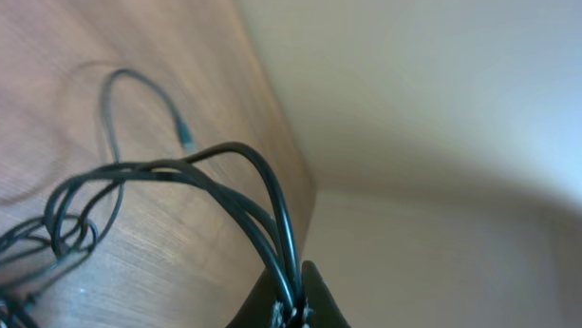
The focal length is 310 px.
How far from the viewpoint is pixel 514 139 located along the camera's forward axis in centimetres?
59.6

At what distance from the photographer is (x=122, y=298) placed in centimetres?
34.6

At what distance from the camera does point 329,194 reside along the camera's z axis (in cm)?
102.3

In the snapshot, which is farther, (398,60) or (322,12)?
(398,60)

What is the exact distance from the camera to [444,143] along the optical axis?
658 mm

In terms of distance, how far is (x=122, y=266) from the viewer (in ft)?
1.13

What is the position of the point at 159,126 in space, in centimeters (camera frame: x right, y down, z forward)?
(-15.9, -4.5, 37.6)

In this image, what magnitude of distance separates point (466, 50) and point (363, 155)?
1.192 feet

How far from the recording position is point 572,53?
1.396 ft

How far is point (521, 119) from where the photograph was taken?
1.797 feet

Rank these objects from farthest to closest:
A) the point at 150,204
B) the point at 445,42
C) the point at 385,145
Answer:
the point at 385,145, the point at 445,42, the point at 150,204

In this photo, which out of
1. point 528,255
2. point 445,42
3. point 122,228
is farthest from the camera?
point 528,255

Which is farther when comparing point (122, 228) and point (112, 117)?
point (122, 228)

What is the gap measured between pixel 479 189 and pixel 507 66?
0.41 metres

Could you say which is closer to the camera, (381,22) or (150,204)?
(150,204)

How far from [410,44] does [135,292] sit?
518 millimetres

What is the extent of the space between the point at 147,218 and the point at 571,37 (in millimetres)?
598

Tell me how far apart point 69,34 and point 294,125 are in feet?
1.71

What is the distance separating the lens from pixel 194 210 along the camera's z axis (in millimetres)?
451

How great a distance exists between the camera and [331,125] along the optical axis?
28.09 inches

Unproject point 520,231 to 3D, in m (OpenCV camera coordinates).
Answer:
(0.614, 0.180, 0.806)

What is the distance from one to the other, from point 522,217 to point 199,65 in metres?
0.90

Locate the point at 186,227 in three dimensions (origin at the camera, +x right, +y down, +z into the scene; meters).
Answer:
(-0.149, 0.091, 0.439)
